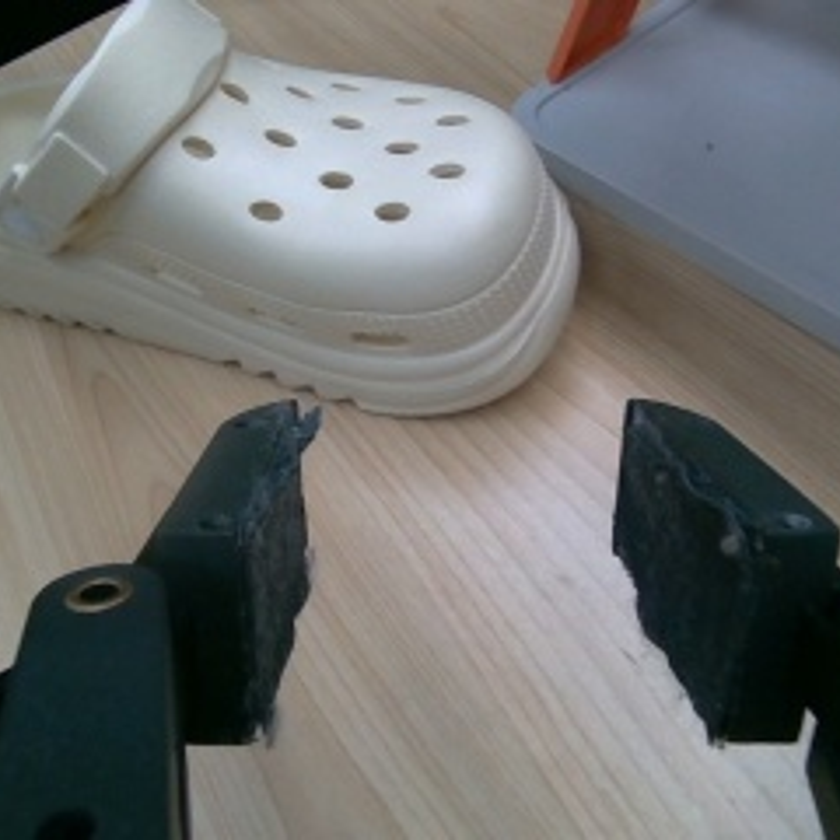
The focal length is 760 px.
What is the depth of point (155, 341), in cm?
27.5
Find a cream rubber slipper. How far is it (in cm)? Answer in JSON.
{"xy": [292, 218], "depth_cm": 20.6}
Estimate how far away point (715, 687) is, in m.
0.079
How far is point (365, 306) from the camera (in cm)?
20.5
